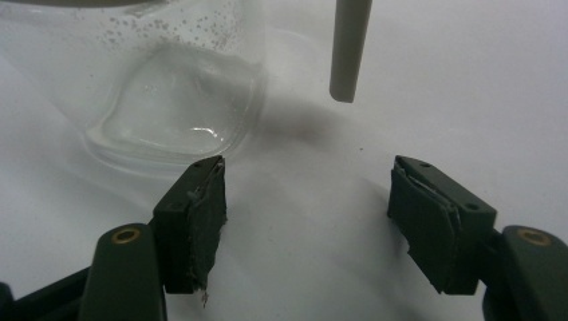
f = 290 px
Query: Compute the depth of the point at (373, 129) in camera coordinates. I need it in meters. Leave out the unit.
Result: 0.127
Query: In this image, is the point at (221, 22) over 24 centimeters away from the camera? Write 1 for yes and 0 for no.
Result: 0
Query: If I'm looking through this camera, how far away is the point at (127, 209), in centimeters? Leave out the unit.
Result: 10.9
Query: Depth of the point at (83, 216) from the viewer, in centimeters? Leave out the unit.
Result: 10.8
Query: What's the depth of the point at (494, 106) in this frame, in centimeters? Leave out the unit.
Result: 13.4
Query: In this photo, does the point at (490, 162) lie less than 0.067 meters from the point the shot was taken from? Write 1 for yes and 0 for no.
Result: 0
